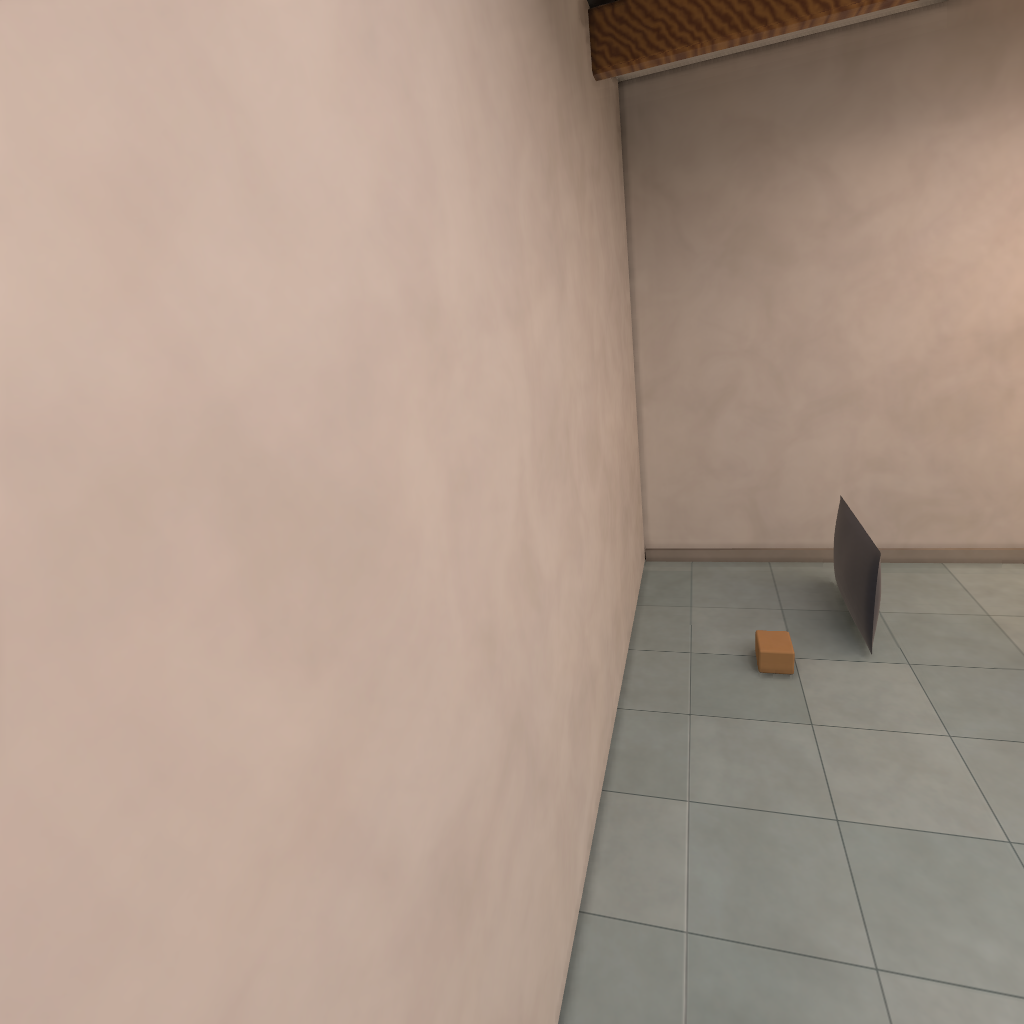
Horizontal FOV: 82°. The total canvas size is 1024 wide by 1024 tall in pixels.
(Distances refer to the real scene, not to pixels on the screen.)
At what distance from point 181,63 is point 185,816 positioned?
61.0 cm

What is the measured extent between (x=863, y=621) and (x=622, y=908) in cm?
187.8

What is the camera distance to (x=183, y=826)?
46.2 centimetres

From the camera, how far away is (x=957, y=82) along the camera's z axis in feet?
9.501

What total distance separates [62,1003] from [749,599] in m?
3.615

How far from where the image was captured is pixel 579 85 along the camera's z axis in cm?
216.0

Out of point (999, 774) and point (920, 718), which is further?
point (920, 718)

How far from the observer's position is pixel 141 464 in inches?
17.09

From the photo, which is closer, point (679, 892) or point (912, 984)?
point (912, 984)

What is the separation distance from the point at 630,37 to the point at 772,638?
274.3 cm

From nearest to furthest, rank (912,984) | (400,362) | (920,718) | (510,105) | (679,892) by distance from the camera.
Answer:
(400,362) → (510,105) → (912,984) → (679,892) → (920,718)

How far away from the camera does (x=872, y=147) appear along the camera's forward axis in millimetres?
3076

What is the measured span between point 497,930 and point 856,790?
166.5cm

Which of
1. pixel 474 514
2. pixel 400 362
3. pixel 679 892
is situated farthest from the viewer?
pixel 679 892

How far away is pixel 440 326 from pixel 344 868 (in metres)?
0.767

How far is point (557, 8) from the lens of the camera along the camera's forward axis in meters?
1.829

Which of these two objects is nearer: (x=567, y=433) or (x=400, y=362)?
(x=400, y=362)

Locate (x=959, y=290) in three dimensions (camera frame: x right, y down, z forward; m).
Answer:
(2.449, -1.212, 3.182)

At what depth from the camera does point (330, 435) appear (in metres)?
0.657

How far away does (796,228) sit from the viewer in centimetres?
329.4

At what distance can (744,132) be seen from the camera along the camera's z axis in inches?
126.36

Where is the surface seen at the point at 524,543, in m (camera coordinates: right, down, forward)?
(0.029, 0.074, 1.368)

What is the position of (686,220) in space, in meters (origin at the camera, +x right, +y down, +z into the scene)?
(1.031, -1.722, 3.434)
